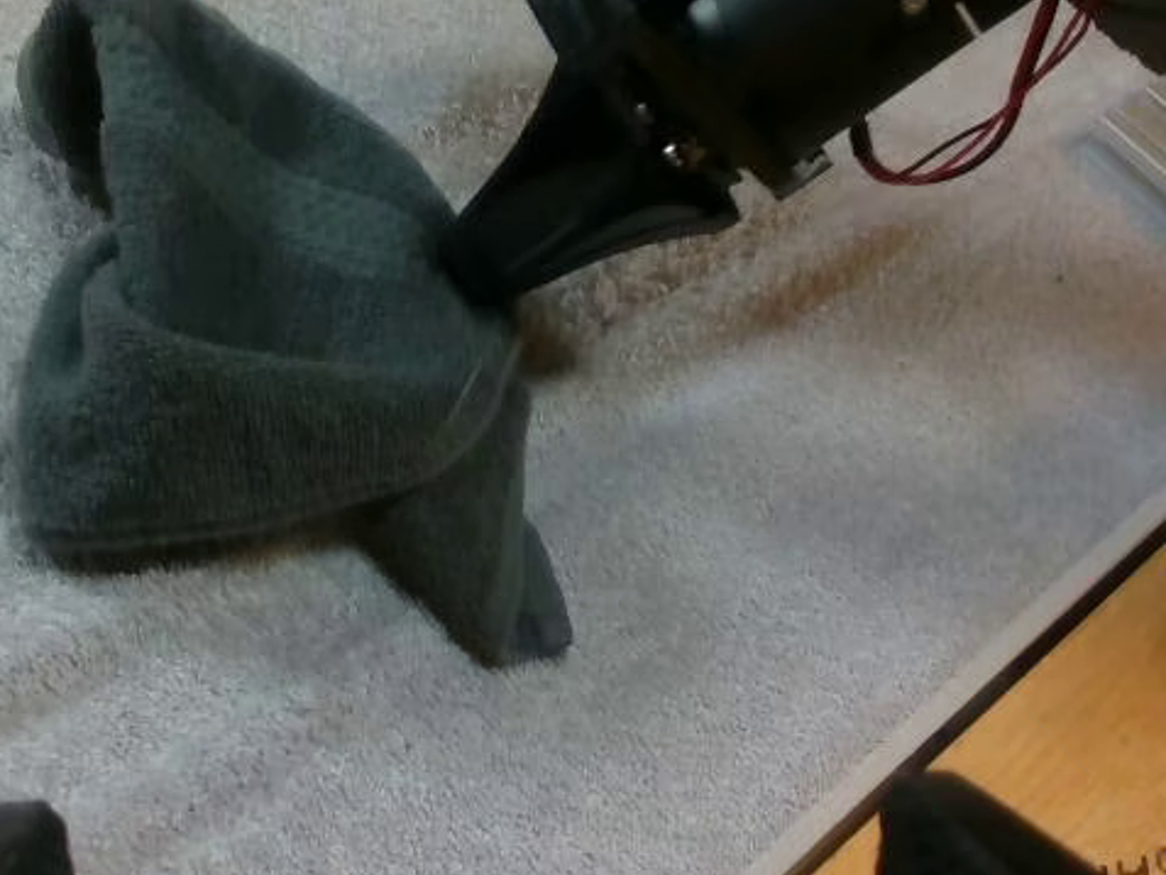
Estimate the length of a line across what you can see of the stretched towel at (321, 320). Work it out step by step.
True span ≈ 12.4 cm
Opposite edges: (40, 315), (509, 324)
Span in pixels = √((509 − 40)² + (324 − 315)²) = 469 px
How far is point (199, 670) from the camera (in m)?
0.362
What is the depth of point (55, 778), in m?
0.338
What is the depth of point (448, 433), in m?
0.373
